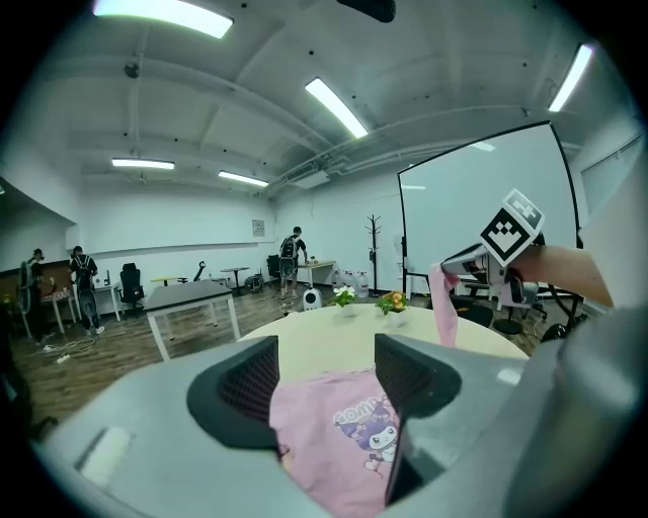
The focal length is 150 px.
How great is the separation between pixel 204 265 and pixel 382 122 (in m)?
5.139

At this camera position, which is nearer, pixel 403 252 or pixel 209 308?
pixel 403 252

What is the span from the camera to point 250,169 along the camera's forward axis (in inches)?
125.28

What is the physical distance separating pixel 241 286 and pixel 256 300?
1.424m

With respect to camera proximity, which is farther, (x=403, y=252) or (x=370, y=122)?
(x=370, y=122)

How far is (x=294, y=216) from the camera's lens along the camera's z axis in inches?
186.41

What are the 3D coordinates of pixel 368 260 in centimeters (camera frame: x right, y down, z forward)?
(93.0, -2.0, 332.2)

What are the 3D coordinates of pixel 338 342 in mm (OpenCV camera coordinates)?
(45, 289, 505)

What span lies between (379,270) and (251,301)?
294.1cm

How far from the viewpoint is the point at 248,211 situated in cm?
451.2

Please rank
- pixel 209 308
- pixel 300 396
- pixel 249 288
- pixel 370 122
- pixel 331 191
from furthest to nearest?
1. pixel 249 288
2. pixel 331 191
3. pixel 209 308
4. pixel 370 122
5. pixel 300 396

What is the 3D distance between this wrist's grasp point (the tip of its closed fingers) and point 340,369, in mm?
356

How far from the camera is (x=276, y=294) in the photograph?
3.769 metres

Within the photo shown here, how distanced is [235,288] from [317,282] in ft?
8.067

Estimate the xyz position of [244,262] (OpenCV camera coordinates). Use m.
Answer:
(-2.547, 0.034, 4.452)

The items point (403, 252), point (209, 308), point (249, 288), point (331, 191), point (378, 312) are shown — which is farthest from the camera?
point (249, 288)

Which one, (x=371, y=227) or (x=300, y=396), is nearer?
(x=300, y=396)

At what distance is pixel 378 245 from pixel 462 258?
3083 mm

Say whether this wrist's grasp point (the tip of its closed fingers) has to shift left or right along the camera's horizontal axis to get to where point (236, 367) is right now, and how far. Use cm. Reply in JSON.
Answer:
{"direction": "left", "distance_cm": 4.7}

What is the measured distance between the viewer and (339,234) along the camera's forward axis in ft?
12.276

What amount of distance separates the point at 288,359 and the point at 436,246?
1.141 m

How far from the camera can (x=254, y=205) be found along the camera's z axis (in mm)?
4679

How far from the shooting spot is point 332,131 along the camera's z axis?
2.578 metres

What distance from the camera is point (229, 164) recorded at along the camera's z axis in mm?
2736

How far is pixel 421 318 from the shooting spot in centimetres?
60.5

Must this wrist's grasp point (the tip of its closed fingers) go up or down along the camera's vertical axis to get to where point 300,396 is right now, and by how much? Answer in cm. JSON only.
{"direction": "down", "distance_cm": 23.2}

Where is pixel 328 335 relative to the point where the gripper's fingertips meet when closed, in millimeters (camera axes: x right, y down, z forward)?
(2, 235, 451)
